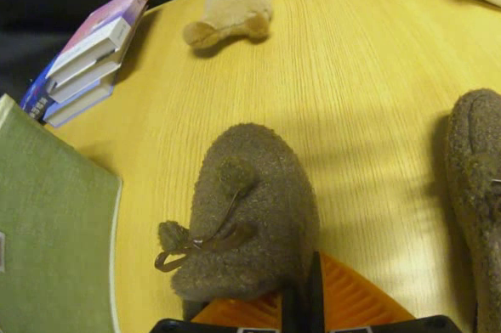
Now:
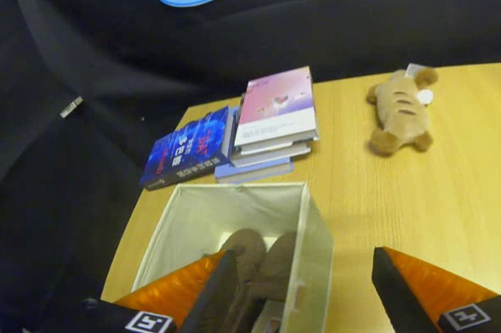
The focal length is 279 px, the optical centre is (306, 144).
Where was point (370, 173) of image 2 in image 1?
[184, 81]
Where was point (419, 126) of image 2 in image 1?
[248, 8]
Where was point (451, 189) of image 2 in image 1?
[288, 89]
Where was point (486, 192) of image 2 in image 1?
[348, 89]
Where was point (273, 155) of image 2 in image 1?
[86, 80]
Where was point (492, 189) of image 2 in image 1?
[360, 85]
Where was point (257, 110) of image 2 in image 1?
[79, 37]
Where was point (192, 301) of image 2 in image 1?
on the gripper
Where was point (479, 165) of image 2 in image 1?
[342, 52]
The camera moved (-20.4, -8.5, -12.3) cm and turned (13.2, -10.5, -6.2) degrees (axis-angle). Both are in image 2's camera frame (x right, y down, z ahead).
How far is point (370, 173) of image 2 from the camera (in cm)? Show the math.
In image 1: (184, 81)
Lens distortion: too large to triangulate
Depth by eye ≈ 49.3 cm
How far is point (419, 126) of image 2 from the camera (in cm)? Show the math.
In image 1: (248, 8)
Lens distortion: too large to triangulate
Depth by eye ≈ 48.0 cm
